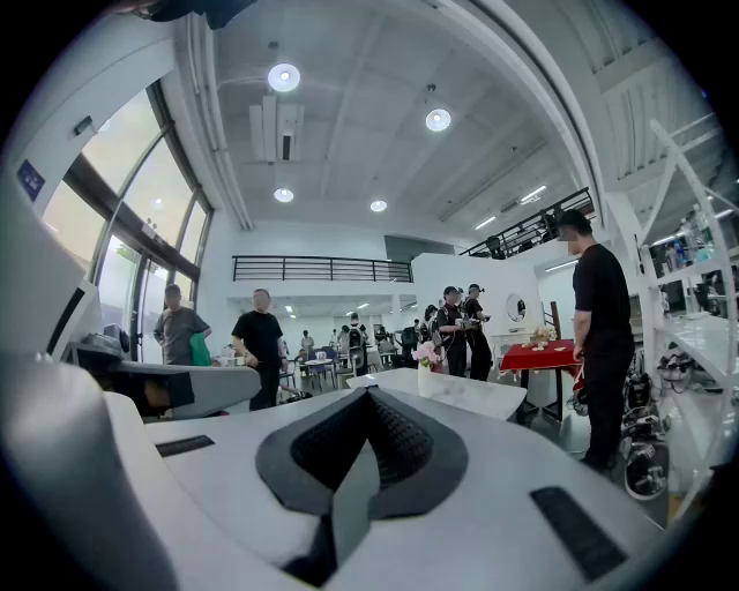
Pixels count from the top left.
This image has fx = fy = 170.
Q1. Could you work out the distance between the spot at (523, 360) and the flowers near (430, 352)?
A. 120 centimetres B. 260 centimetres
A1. A.

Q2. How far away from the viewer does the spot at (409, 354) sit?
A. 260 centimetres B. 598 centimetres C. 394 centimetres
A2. C.

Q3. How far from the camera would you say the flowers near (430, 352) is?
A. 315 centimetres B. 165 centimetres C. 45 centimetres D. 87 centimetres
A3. D.

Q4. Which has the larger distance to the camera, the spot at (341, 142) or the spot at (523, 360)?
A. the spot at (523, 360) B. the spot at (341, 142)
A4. B.

